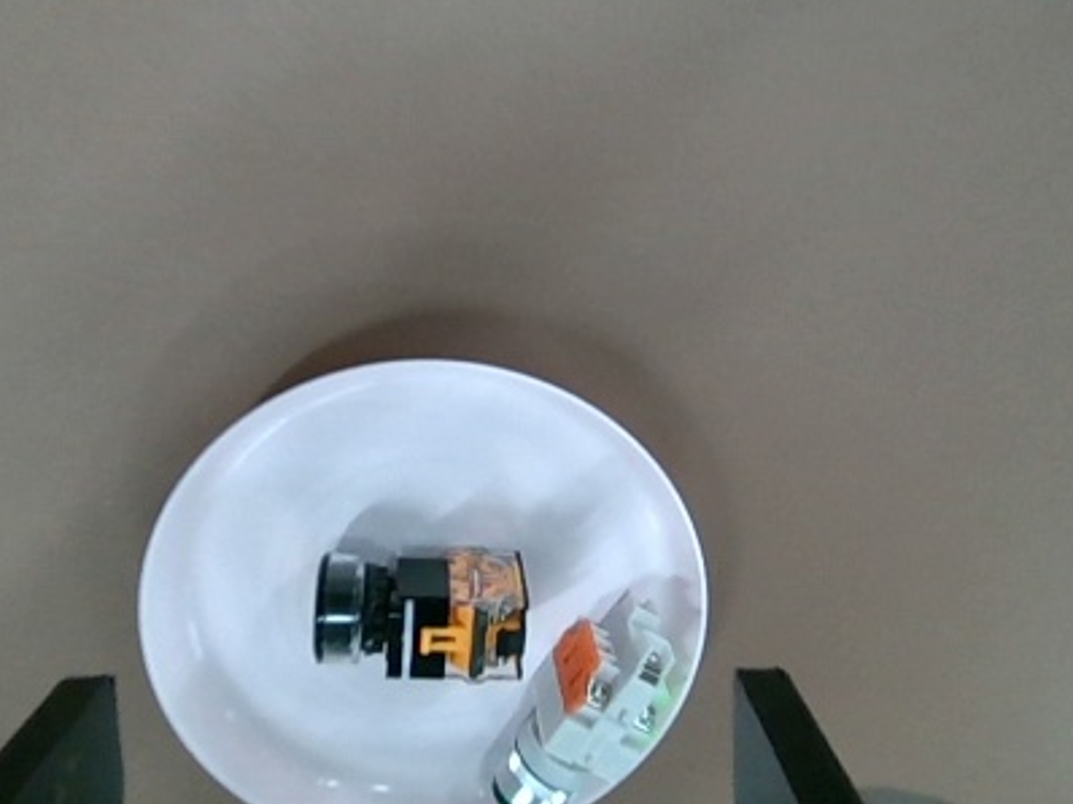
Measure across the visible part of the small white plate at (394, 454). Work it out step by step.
Real span ≈ 18.3 cm
Opposite edges: (203, 763), (631, 440)
Span in the image = √((631 − 203)² + (763 − 440)²) = 536 px
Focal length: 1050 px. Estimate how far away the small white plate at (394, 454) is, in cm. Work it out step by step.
Distance from the camera = focal length × real span / span in the image = 1050 × 18.3 / 536 = 35.8 cm
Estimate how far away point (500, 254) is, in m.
0.327
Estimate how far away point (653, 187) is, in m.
0.323
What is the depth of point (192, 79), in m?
0.307
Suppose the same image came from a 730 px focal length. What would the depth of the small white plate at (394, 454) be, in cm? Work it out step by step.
Distance from the camera = focal length × real span / span in the image = 730 × 18.3 / 536 = 24.9 cm
